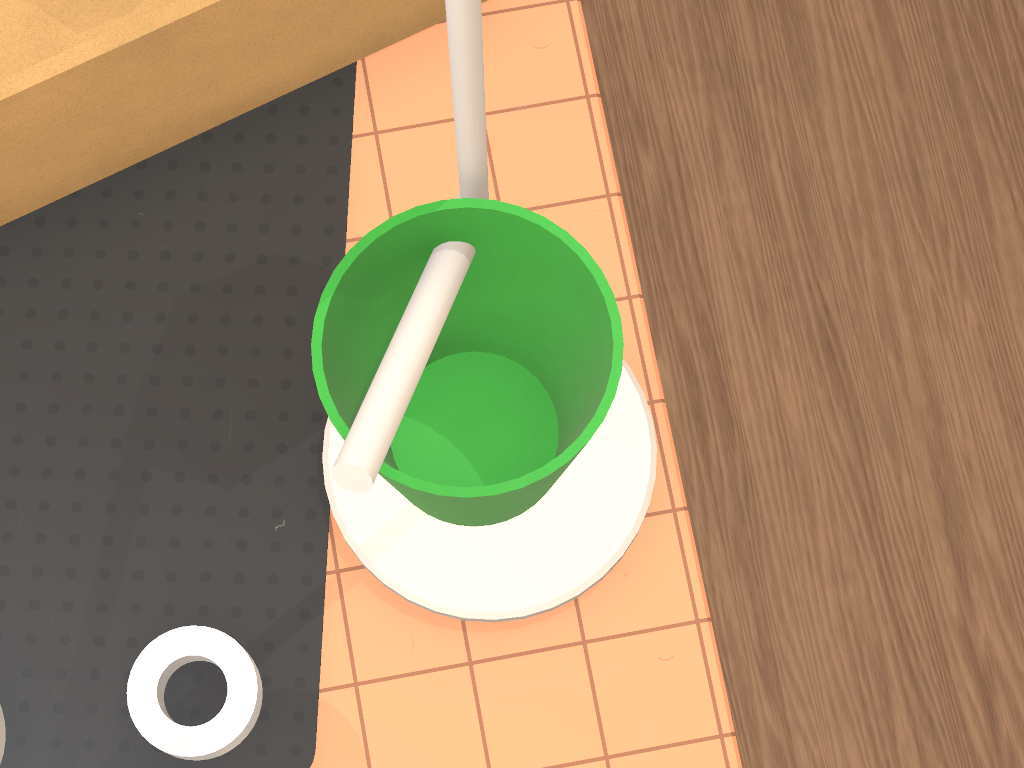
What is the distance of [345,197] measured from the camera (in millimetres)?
990

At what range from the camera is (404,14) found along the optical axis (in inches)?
38.86

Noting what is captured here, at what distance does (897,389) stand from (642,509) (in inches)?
40.20

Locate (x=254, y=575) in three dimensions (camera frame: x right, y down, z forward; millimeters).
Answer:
(-121, 90, 940)

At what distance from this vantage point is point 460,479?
0.669m

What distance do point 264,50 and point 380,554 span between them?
24.4 centimetres

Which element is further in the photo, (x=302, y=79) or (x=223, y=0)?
(x=302, y=79)

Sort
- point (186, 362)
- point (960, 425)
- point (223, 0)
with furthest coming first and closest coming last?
point (960, 425) → point (186, 362) → point (223, 0)

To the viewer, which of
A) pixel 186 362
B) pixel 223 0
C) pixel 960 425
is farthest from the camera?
pixel 960 425

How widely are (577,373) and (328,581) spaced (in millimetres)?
342

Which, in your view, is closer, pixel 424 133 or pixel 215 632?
pixel 215 632

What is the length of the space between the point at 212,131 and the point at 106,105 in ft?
0.273

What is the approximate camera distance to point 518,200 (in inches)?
39.05

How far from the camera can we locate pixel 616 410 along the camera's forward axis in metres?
0.946

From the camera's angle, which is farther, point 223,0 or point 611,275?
point 611,275

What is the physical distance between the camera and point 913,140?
197.4 centimetres

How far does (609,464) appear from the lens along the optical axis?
939 mm

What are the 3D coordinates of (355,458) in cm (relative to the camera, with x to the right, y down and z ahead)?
(-4.3, 2.0, 54.8)

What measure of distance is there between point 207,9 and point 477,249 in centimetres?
33.0

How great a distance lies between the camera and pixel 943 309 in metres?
1.928

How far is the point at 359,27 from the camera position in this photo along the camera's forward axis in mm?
976

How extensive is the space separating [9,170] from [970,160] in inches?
48.94

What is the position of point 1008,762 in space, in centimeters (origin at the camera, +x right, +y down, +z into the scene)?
(44.9, 34.2, 181.4)
